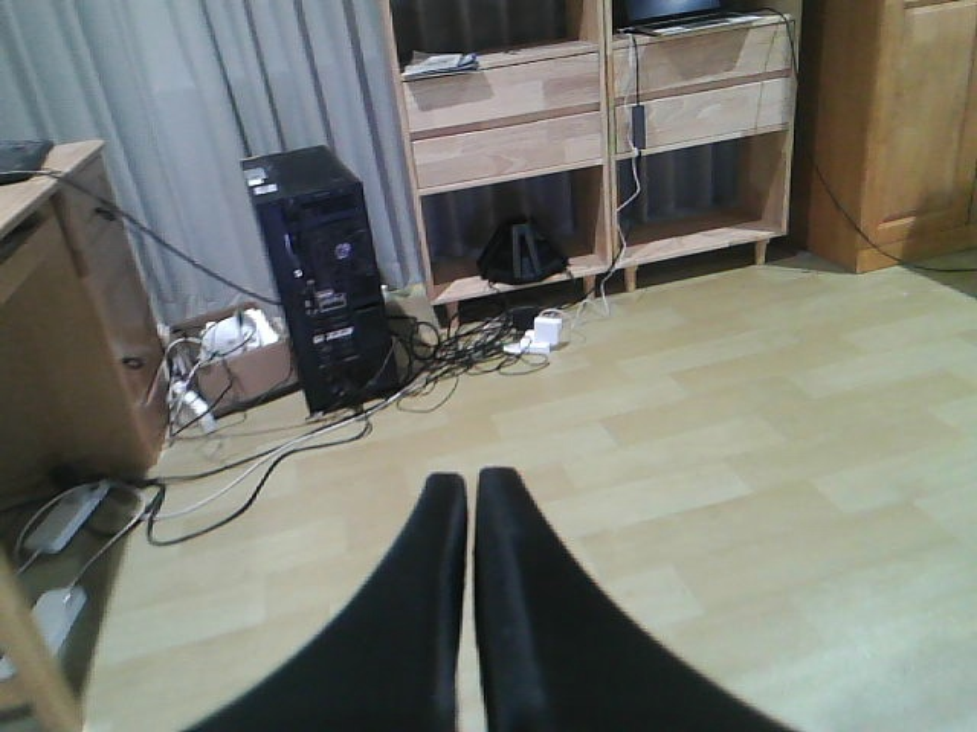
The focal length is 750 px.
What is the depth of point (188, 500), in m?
1.720
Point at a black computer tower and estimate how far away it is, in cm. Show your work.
Position in the image: (307, 197)
Opposite edges: (279, 287), (375, 262)
Size in the image = sqrt((375 - 279)**2 + (287 - 262)**2) = 99 px
Actual size ~ 23.8 cm
Depth = focal length * actual size / size in the image = 750 * 23.8 / 99 = 180.3 cm
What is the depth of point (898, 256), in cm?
235.6
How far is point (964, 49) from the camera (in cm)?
211.5
